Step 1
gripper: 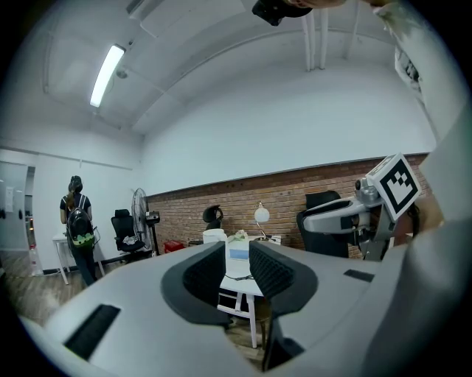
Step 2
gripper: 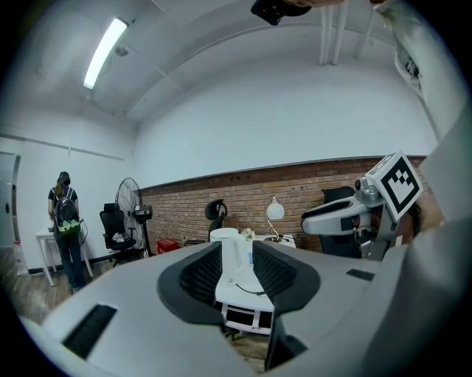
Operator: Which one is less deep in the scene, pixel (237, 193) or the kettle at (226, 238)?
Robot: The kettle at (226, 238)
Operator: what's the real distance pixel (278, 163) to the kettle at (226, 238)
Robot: Approx. 0.78 m
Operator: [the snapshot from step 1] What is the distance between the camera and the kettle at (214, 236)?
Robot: Approx. 0.60 m
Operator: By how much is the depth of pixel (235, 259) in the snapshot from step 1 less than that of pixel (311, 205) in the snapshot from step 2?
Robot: 0.20 m
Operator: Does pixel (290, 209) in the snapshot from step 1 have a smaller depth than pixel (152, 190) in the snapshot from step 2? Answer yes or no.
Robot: Yes
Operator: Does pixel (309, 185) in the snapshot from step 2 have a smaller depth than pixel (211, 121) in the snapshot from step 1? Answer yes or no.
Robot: Yes
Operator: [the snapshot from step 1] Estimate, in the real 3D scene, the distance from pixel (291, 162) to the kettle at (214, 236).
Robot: Approx. 0.93 m
